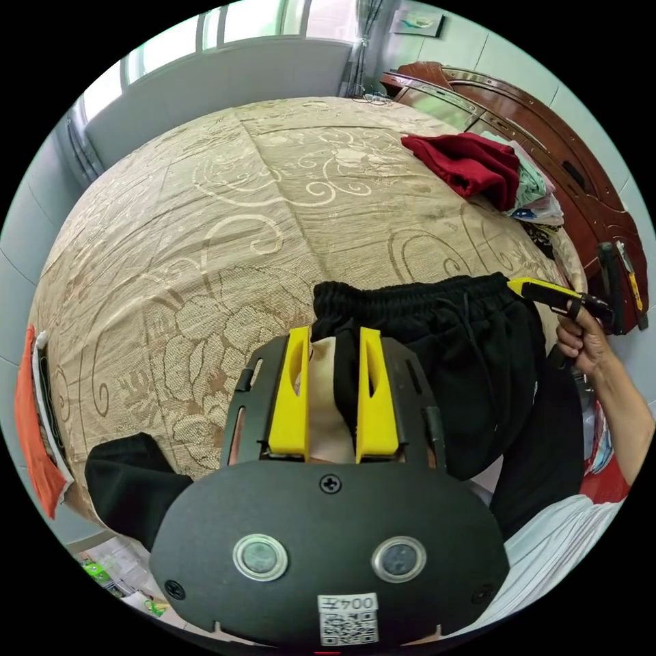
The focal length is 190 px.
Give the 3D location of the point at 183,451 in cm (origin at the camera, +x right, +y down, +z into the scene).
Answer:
(-16.5, 13.2, 15.2)

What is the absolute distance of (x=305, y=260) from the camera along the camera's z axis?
0.778ft

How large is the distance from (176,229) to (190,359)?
246mm

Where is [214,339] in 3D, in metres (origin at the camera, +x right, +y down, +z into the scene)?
(-0.136, 0.008, 0.199)

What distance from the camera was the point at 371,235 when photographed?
27.1 cm

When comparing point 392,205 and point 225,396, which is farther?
point 392,205

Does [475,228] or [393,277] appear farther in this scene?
[475,228]

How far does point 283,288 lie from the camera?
226 millimetres

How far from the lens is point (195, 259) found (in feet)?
0.75

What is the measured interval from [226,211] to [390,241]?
0.28 m

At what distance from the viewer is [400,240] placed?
10.83 inches

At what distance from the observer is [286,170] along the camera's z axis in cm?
31.2

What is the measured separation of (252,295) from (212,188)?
0.30 m

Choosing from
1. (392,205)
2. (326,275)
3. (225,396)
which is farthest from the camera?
(392,205)

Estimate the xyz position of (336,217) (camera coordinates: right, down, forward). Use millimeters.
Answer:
(8, -185, 277)

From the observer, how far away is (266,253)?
240 millimetres

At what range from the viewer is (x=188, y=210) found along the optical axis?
0.26 metres

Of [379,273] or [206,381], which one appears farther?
[379,273]

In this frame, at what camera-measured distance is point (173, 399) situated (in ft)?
0.56

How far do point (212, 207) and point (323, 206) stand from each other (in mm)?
204

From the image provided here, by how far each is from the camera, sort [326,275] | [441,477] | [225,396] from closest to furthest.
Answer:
[441,477] → [225,396] → [326,275]

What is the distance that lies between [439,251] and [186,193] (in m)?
0.52

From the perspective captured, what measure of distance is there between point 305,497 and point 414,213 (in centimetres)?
41.5
